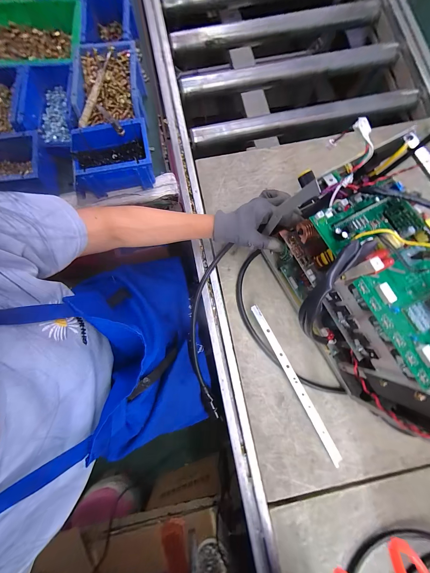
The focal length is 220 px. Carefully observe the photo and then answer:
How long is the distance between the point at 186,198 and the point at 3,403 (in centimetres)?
43.9

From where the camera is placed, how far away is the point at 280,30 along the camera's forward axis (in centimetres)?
59.2

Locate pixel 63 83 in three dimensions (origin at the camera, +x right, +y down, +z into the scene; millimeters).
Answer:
(-323, -432, 462)

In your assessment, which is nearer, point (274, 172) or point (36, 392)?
point (36, 392)

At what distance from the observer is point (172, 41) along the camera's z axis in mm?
585

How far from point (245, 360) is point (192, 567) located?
751mm

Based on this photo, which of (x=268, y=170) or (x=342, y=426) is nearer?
(x=342, y=426)

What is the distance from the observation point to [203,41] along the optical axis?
0.597 m

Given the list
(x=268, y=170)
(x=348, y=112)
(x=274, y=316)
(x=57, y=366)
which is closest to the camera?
(x=57, y=366)

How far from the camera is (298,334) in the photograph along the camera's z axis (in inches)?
17.13

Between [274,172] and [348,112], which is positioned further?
[348,112]

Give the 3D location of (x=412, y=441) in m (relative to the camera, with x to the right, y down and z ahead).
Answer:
(0.358, 0.281, 0.393)

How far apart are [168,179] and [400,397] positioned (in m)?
0.548

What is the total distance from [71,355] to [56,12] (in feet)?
2.525

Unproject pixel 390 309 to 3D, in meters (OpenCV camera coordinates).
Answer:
(0.203, 0.026, 0.251)

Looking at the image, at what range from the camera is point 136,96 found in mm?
416

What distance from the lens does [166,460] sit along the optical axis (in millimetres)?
1033

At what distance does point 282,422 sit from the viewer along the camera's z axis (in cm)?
40.4

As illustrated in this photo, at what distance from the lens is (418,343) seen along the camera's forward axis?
243mm

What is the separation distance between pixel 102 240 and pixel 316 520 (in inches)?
24.19

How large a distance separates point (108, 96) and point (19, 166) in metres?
0.233

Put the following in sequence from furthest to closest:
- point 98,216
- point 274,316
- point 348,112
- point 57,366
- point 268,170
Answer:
point 348,112, point 268,170, point 274,316, point 98,216, point 57,366

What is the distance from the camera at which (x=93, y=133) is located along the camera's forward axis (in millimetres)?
415
